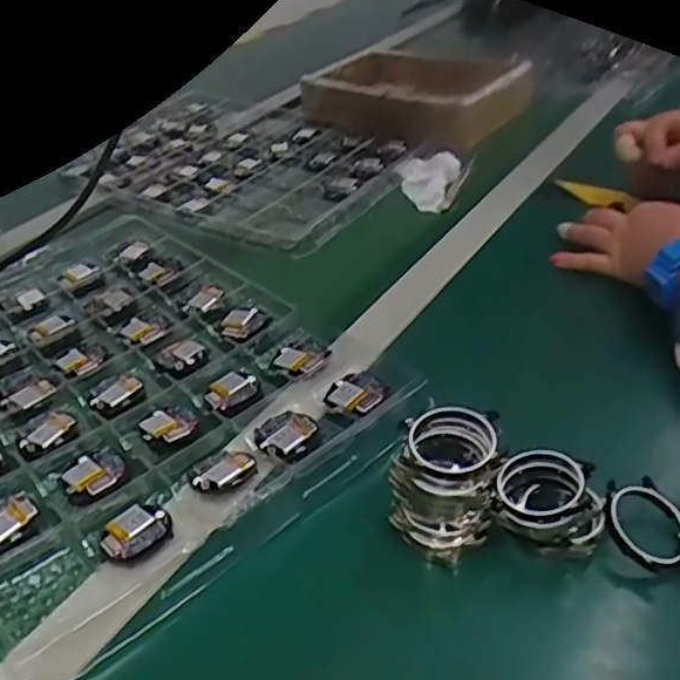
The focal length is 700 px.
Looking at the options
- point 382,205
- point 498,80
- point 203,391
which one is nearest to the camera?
point 203,391

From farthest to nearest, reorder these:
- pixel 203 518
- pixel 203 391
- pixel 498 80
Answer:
pixel 498 80 → pixel 203 391 → pixel 203 518

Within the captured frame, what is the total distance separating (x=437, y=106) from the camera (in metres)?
0.867

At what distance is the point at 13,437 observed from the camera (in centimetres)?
49.6

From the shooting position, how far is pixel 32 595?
1.278ft

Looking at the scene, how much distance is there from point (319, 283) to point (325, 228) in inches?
3.60

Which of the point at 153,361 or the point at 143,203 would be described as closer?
the point at 153,361

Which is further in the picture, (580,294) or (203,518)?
(580,294)

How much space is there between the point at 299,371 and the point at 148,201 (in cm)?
38.1

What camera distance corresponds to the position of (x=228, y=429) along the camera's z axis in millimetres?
471

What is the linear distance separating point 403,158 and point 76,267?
395mm

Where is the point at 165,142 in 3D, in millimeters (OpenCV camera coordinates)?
(-231, -262, 926)

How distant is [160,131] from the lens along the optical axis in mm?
952

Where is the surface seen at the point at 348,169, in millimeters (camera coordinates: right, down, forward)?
(10, -204, 837)

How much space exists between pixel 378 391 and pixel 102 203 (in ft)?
1.616

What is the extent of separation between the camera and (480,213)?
70.3 centimetres

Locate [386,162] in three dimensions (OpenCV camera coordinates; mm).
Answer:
(55, -211, 834)

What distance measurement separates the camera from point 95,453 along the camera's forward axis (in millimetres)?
481

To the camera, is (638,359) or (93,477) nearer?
(93,477)

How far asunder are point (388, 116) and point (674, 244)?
1.649ft

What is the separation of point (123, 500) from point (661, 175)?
512 millimetres

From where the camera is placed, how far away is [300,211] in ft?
2.408

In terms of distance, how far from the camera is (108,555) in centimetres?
40.1
